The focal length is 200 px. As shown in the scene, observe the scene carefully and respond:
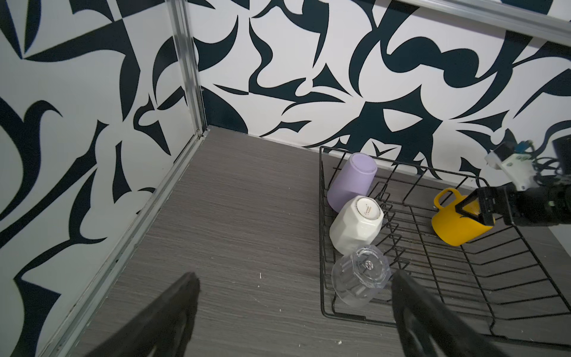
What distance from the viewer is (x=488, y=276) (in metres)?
0.481

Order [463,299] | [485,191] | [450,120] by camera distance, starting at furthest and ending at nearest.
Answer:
[450,120] → [463,299] → [485,191]

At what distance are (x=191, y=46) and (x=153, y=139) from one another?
9.14 inches

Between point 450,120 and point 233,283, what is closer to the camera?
point 233,283

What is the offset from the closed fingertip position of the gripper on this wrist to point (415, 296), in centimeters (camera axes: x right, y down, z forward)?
(4.4, -0.8, -2.4)

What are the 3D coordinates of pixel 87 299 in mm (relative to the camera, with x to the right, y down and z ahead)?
(-329, 193, 320)

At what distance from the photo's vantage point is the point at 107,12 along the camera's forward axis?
29.8 cm

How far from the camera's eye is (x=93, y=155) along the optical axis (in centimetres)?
32.0

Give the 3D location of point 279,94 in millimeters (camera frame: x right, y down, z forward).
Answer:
(-32, -205, 560)

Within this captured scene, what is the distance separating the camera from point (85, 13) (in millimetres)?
269

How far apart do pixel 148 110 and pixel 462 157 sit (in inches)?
35.04

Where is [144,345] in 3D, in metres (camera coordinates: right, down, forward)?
(-0.050, 0.055, 0.068)

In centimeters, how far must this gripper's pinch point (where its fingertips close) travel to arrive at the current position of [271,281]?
32.1

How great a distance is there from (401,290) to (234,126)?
2.092 ft

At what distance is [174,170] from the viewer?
51.7 cm

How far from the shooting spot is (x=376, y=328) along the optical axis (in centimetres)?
36.4

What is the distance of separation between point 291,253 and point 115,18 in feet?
1.604

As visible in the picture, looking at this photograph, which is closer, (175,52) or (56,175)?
(56,175)

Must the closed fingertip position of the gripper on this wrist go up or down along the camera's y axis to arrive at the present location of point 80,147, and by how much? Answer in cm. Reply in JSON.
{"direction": "up", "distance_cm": 8.5}

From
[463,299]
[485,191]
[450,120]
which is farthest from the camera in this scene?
[450,120]

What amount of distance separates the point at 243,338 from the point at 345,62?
57.3 cm

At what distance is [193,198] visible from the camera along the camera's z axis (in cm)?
45.4

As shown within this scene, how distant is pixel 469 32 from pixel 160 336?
25.69 inches

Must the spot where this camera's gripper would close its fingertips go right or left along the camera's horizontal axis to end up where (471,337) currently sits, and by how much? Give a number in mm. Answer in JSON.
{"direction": "right", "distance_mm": 50}

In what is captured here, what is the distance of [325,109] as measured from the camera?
1.895ft

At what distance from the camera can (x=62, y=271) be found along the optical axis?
0.997 feet

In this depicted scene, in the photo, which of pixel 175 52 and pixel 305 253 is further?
pixel 175 52
